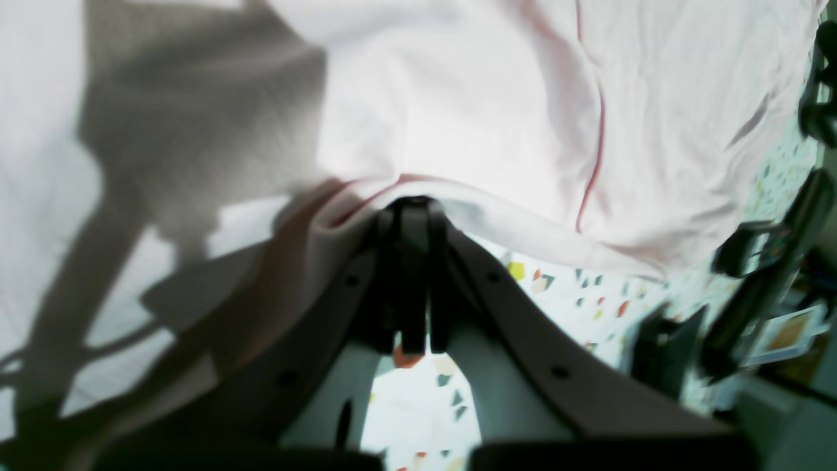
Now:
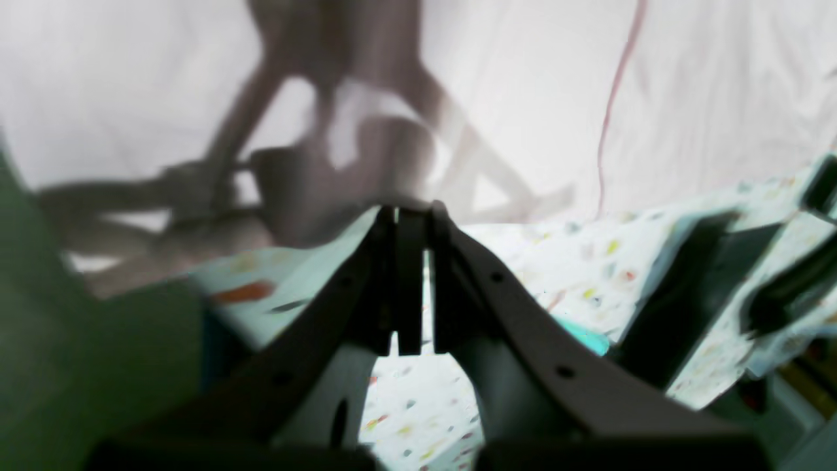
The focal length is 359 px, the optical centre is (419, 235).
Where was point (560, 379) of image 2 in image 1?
on the gripper
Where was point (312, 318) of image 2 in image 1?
on the gripper
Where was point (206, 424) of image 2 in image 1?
on the gripper
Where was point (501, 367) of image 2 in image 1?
on the gripper
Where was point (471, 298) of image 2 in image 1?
on the gripper
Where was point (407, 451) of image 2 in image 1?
out of view
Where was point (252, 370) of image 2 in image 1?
on the gripper
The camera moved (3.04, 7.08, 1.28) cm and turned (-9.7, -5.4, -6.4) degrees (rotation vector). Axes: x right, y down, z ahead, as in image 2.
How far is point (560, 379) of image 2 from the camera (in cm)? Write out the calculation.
In image 1: it moves with the camera, so can't triangulate
Depth by eye ≈ 5.6 cm
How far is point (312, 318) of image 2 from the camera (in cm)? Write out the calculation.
In image 1: it moves with the camera, so can't triangulate
Depth by eye ≈ 7.2 cm
